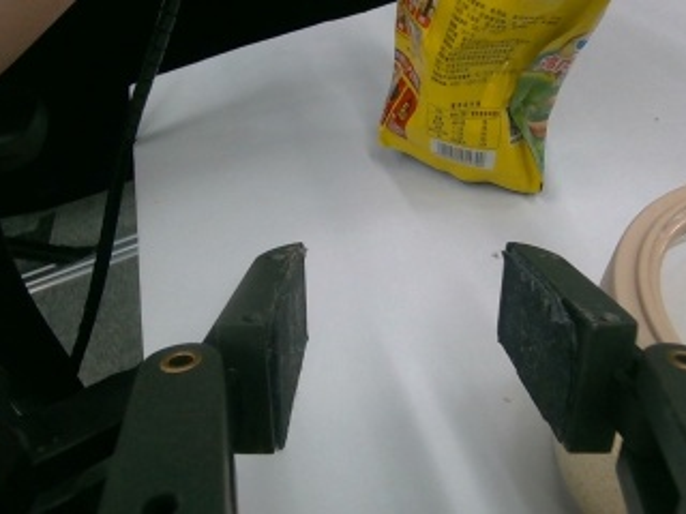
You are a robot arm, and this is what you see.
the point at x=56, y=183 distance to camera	127.6 cm
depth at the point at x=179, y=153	33.0 cm
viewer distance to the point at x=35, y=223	139.5 cm
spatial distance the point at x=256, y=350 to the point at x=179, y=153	28.8 cm
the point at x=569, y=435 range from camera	7.4 cm
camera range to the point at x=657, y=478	5.9 cm
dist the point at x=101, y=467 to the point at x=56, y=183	143.0 cm
